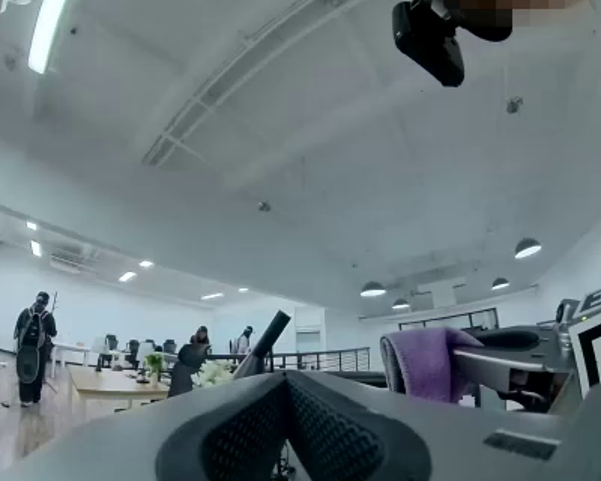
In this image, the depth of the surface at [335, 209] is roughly 414 centimeters.
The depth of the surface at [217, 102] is 204 centimeters.
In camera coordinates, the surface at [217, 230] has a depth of 342 centimeters.
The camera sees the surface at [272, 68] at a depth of 198 centimeters.
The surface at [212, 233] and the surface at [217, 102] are 192 centimeters apart.
